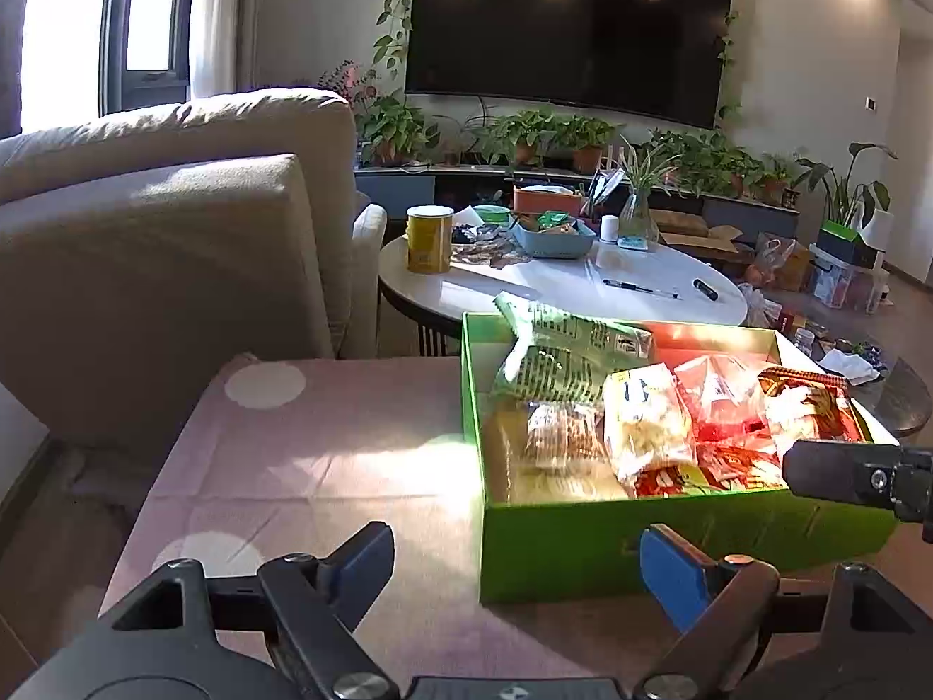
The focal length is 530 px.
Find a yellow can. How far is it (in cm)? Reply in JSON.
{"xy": [429, 239], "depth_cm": 92.7}
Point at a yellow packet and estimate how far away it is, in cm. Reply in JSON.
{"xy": [645, 422], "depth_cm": 27.7}
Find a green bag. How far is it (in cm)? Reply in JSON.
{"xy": [564, 353], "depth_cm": 34.8}
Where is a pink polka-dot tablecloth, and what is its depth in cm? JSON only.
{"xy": [315, 459], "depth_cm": 33.4}
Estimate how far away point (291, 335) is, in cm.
55.0
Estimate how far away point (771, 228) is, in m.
2.534
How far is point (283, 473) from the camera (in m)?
0.319
